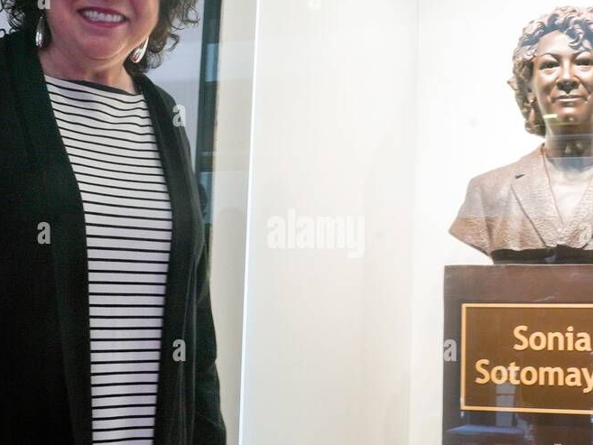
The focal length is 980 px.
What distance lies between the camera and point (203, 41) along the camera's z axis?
267 centimetres

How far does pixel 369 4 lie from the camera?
9.71 ft

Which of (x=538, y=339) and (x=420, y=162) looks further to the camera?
(x=420, y=162)

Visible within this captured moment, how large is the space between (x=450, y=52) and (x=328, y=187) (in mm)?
566

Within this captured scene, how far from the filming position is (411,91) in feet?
9.77

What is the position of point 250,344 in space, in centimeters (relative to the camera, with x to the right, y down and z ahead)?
(-12, 33, 265)

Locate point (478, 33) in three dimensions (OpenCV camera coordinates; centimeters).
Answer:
(54, -56, 293)

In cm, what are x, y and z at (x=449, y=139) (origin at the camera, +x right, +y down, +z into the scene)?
(46, -25, 294)

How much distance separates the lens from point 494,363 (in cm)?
250

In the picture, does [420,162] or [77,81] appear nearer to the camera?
[77,81]

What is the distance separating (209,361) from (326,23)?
1.04 m

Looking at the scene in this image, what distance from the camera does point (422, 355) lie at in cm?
278

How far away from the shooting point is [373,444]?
109 inches

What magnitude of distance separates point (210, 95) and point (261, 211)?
13.4 inches

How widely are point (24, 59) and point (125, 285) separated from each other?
0.64m

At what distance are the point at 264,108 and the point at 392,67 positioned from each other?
0.44 m

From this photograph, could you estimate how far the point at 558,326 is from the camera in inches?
95.4

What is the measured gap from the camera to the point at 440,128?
2.97 m

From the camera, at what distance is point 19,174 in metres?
2.33

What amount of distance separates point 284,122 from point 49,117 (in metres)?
0.69
